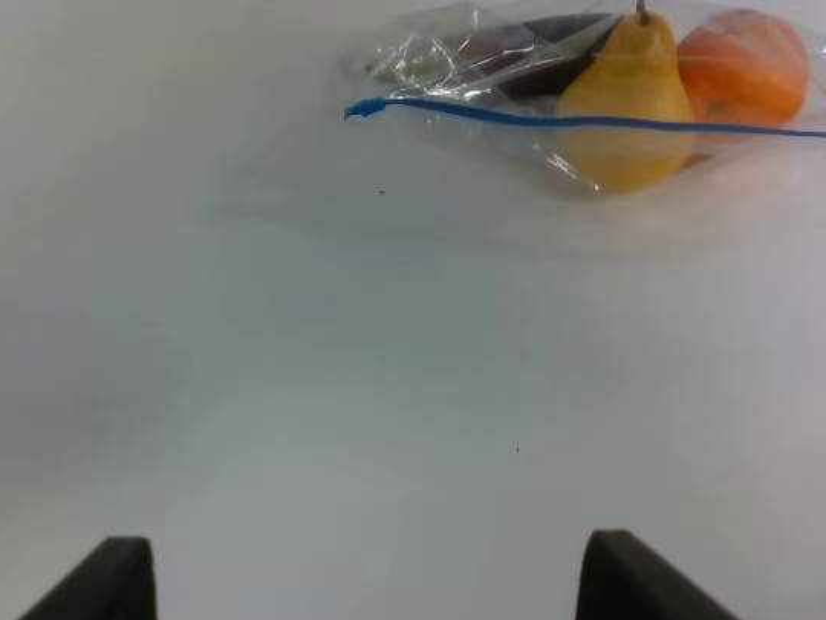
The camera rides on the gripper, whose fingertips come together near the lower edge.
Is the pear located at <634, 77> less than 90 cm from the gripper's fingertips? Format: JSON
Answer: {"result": true}
